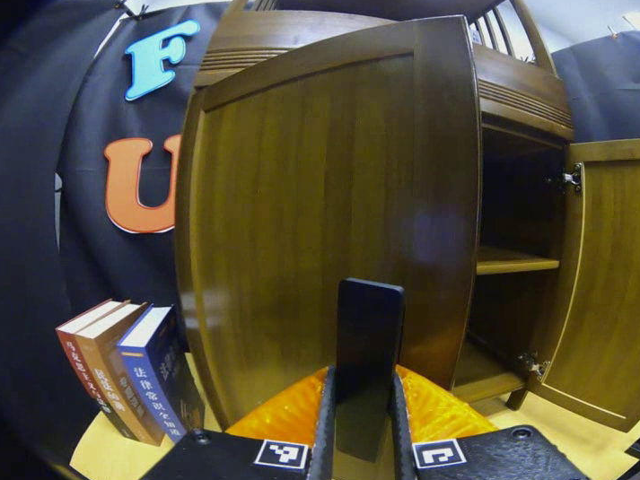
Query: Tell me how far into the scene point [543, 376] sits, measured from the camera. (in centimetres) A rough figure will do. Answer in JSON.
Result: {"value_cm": 33}
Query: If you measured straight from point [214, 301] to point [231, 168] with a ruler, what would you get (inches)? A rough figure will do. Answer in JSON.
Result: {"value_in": 5}
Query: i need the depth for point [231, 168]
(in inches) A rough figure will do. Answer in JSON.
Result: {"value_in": 9}
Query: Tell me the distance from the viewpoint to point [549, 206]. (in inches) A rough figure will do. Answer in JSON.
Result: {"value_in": 14}
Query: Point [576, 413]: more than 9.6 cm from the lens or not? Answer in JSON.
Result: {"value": true}
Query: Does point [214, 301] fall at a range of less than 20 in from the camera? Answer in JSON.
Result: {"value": true}
